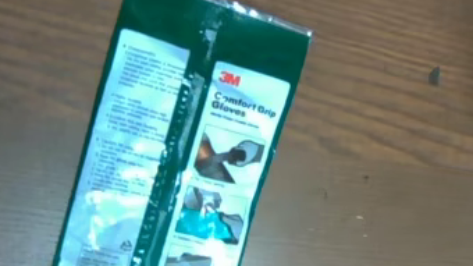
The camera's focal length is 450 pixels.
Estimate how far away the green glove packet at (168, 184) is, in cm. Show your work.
Real size ≈ 13.5 cm
Edges: (80, 158), (255, 211)
Size in the image = sqrt((255 - 80)^2 + (211 - 158)^2) = 183 px
Distance = focal length * real size / size in the image = 450 * 13.5 / 183 = 33.2 cm
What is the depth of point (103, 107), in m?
0.32
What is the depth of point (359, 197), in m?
0.39
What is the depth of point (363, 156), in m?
0.39
